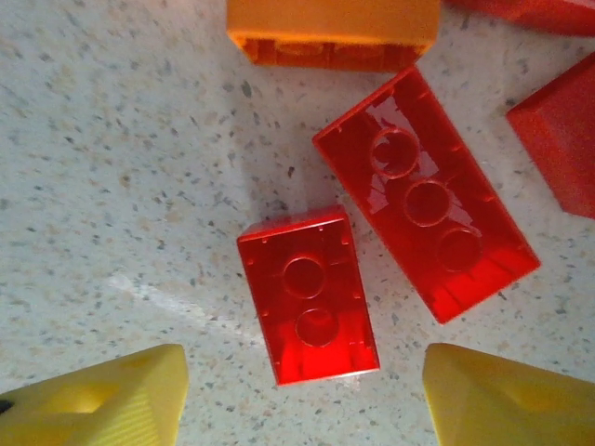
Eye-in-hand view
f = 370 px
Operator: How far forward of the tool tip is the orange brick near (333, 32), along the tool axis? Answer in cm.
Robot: 2.4 cm
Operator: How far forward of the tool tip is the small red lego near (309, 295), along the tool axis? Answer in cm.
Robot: 1.7 cm
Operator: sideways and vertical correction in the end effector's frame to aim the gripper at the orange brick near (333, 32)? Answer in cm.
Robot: 0.6 cm right, then 7.5 cm up
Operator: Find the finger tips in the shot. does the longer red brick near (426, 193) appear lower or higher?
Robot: higher
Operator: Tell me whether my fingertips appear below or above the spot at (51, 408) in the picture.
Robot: above
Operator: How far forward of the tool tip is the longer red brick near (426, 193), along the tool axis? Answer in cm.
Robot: 2.3 cm
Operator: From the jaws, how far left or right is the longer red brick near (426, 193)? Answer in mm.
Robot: 32 mm right
